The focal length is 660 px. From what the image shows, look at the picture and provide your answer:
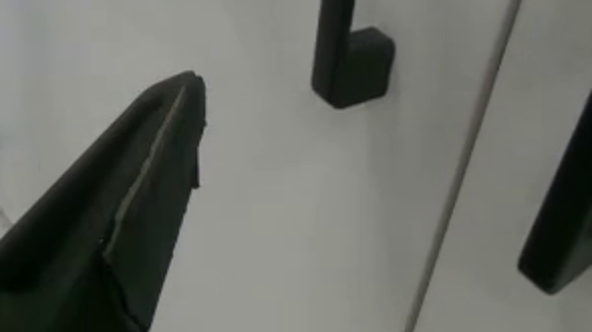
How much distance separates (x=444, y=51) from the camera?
17.5 cm

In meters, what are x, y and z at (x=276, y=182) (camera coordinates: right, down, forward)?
(-0.007, 0.006, 0.270)

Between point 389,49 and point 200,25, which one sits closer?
point 389,49

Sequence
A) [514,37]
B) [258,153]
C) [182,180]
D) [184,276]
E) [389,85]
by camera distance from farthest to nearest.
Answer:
[184,276] > [258,153] > [389,85] > [514,37] > [182,180]

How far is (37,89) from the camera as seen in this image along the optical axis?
20.29 inches

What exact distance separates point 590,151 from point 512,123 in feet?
0.14

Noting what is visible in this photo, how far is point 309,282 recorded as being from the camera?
0.28 m

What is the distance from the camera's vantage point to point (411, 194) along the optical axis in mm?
205

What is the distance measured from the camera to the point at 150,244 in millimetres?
103

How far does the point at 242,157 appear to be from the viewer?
0.942 ft

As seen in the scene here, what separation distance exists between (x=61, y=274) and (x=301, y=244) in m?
0.19

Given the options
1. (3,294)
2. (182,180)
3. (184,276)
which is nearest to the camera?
(3,294)

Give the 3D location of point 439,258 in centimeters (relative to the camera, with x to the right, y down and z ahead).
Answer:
(4.5, 2.9, 20.5)

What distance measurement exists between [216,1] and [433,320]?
146 millimetres

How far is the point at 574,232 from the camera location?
0.14 m

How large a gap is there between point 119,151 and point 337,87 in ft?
0.30

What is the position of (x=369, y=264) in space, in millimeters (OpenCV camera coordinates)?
(26, 35, 236)

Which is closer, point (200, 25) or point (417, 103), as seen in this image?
point (417, 103)

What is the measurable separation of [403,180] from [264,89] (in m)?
0.08

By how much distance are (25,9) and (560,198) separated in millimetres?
434

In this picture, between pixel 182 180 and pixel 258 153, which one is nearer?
pixel 182 180

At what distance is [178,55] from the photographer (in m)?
0.31

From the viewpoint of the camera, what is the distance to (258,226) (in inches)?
11.61
